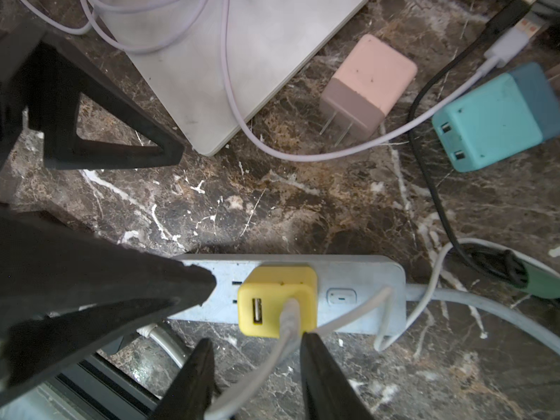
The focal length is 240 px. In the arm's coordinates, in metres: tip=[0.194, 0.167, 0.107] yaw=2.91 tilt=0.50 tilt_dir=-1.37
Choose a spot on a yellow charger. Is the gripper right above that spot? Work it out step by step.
Yellow charger: at (273, 284)
Spot straight below the gripper: (271, 319)
Error right in the image ≈ 0.000 m
Error up in the image ≈ 0.016 m
Image right, in the arm's axes = (cos(yaw), sin(yaw)) = (cos(2.91), sin(2.91)) = (-0.973, 0.230)
Image up, in the arm's axes = (-sin(yaw), cos(yaw)) = (-0.230, -0.973)
Move = error right · image right + error up · image up = 0.000 · (-0.973, 0.230) + 0.016 · (-0.230, -0.973) = (-0.004, -0.016) m
Target = tip + move = (0.194, 0.167) + (-0.004, -0.016) = (0.190, 0.151) m
Distance to move = √((-0.004)² + (-0.016)²) = 0.016 m
Lined up (within 0.02 m)? 0.016 < 0.02, so yes
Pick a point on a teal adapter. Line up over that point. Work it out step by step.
Teal adapter: at (502, 119)
Spot straight below the gripper: (271, 319)
Error right in the image ≈ 0.123 m
Error up in the image ≈ 0.099 m
Image right, in the arm's axes = (cos(yaw), sin(yaw)) = (cos(2.91), sin(2.91)) = (-0.973, 0.230)
Image up, in the arm's axes = (-sin(yaw), cos(yaw)) = (-0.230, -0.973)
Move = error right · image right + error up · image up = 0.123 · (-0.973, 0.230) + 0.099 · (-0.230, -0.973) = (-0.142, -0.068) m
Target = tip + move = (0.194, 0.167) + (-0.142, -0.068) = (0.052, 0.099) m
Distance to move = √((-0.142)² + (-0.068)²) = 0.157 m
Already lined up (within 0.02 m)? 0.157 ≥ 0.02, so no
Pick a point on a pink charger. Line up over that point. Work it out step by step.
Pink charger: at (370, 82)
Spot straight below the gripper: (271, 319)
Error right in the image ≈ 0.054 m
Error up in the image ≈ 0.125 m
Image right, in the arm's axes = (cos(yaw), sin(yaw)) = (cos(2.91), sin(2.91)) = (-0.973, 0.230)
Image up, in the arm's axes = (-sin(yaw), cos(yaw)) = (-0.230, -0.973)
Move = error right · image right + error up · image up = 0.054 · (-0.973, 0.230) + 0.125 · (-0.230, -0.973) = (-0.081, -0.109) m
Target = tip + move = (0.194, 0.167) + (-0.081, -0.109) = (0.113, 0.058) m
Distance to move = √((-0.081)² + (-0.109)²) = 0.136 m
Already lined up (within 0.02 m)? 0.136 ≥ 0.02, so no
